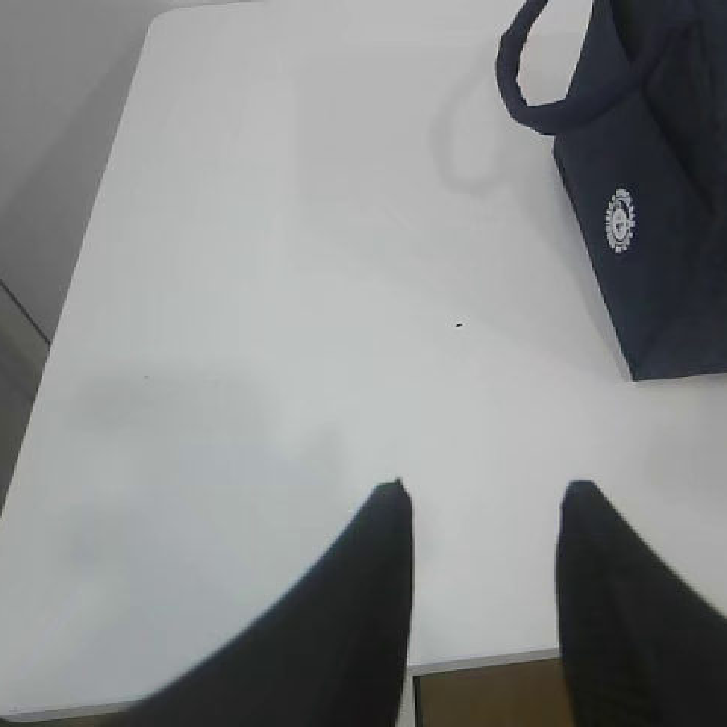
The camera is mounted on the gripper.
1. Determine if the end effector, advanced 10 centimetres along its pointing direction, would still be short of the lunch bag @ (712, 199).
yes
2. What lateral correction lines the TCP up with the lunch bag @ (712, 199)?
9.6 centimetres right
